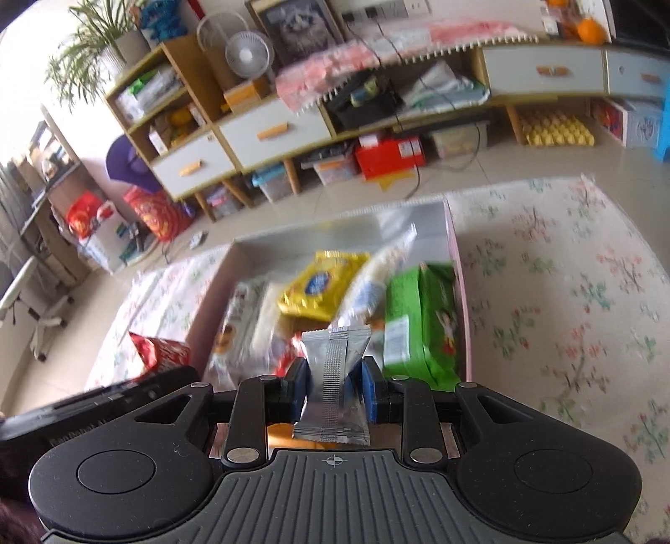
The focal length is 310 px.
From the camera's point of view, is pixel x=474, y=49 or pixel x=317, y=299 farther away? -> pixel x=474, y=49
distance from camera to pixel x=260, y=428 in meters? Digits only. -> 0.067
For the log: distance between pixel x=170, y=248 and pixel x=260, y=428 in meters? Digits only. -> 1.551
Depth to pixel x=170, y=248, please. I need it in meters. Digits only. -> 1.377
